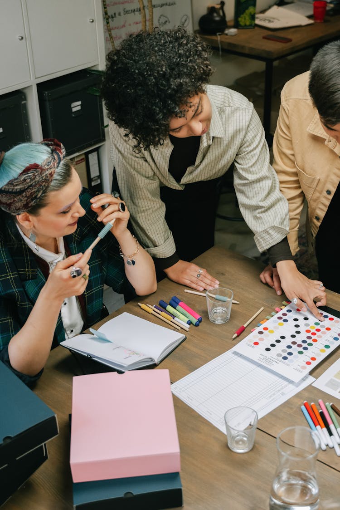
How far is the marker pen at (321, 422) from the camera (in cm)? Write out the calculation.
Edge pixels: (313, 403), (331, 447)
Actual size parallel to the image plane ≈ 10.6 cm
Size in the image = √((331 - 313)² + (447 - 403)²) = 48 px
Focal length ≈ 550 px
Depth = focal length × actual size / size in the image = 550 × 10.6 / 48 = 121.5 cm
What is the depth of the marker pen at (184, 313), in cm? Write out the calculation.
Edge pixels: (169, 301), (199, 325)
Actual size parallel to the image plane ≈ 11.1 cm
Size in the image = √((199 - 169)² + (325 - 301)²) = 38 px
Depth = focal length × actual size / size in the image = 550 × 11.1 / 38 = 160.7 cm
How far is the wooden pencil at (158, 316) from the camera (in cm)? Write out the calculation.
Edge pixels: (138, 303), (180, 330)
Actual size parallel to the image plane ≈ 14.7 cm
Size in the image = √((180 - 138)² + (330 - 303)²) = 50 px
Depth = focal length × actual size / size in the image = 550 × 14.7 / 50 = 161.7 cm
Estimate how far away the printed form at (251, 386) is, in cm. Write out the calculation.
Edge pixels: (171, 388), (314, 379)
Actual size parallel to the image plane ≈ 34.8 cm
Size in the image = √((314 - 171)² + (388 - 379)²) = 143 px
Depth = focal length × actual size / size in the image = 550 × 34.8 / 143 = 133.8 cm
